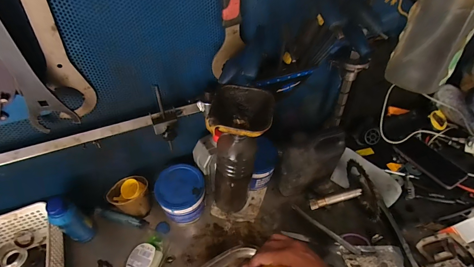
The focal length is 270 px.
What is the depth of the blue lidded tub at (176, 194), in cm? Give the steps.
Edges: (180, 163), (180, 225)
True size ≈ 13.7 cm
Size in the image = 225 - 163 = 62 px
Distance from the camera = focal length · true size / size in the image = 270 · 13.7 / 62 = 59.7 cm
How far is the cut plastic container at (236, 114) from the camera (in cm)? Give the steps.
Edges: (205, 116), (273, 116)
True size ≈ 10.8 cm
Size in the image = 273 - 205 = 68 px
Distance from the camera = focal length · true size / size in the image = 270 · 10.8 / 68 = 42.9 cm
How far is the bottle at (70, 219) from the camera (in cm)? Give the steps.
Edges: (46, 202), (94, 236)
True size ≈ 11.6 cm
Size in the image = √((94 - 46)² + (236 - 202)²) = 59 px
Distance from the camera = focal length · true size / size in the image = 270 · 11.6 / 59 = 53.1 cm
